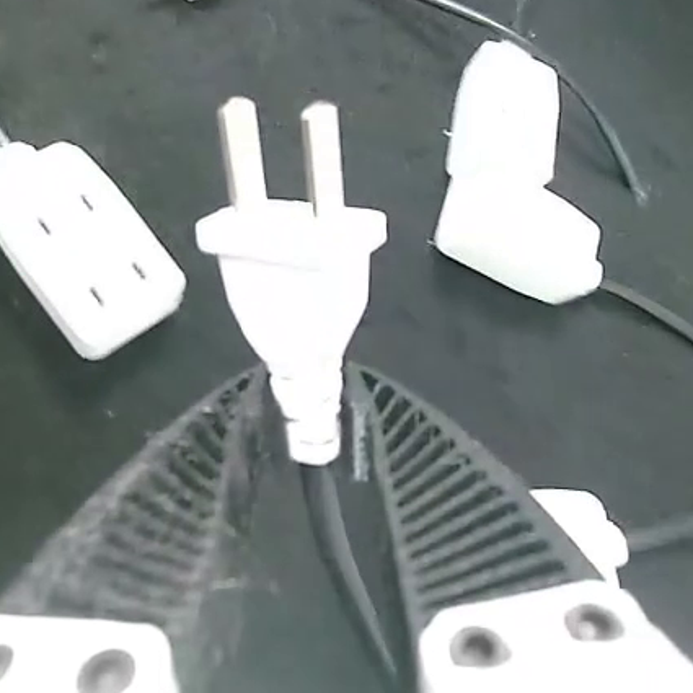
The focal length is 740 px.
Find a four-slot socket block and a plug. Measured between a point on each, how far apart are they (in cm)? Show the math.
Four-slot socket block: pixel (79, 245), depth ≈ 18.3 cm
Plug: pixel (291, 261), depth ≈ 10.8 cm
Difference in the image plane ≈ 6.0 cm
Depth difference = 18.3 - 10.8 = 7.5 cm
Distance = √(difference in the image plane² + depth difference²) = √(6.0² + 7.5²) = 9.6 cm
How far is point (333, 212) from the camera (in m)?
0.11
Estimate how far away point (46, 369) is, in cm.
19.0
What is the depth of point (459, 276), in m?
0.24
